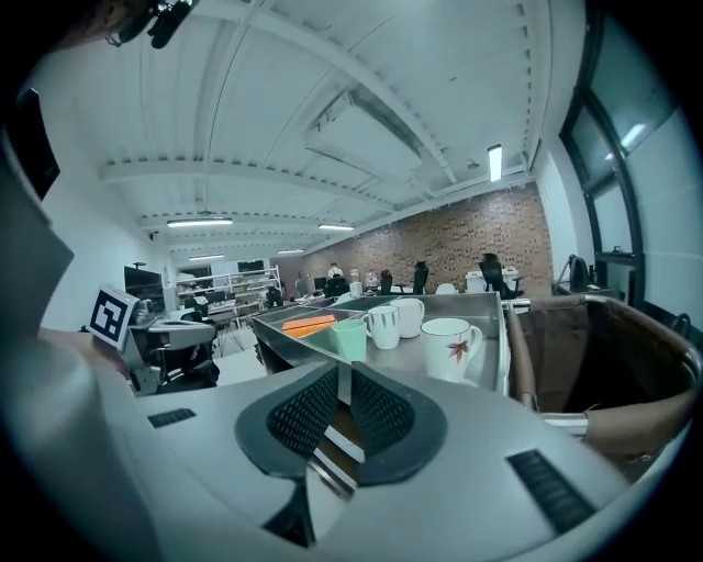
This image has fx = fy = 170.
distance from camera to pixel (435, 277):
3.70m
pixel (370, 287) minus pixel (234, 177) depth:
3.13m
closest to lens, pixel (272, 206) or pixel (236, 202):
pixel (236, 202)
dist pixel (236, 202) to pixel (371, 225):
3.49m
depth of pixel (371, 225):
4.70m
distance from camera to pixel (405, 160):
1.88m
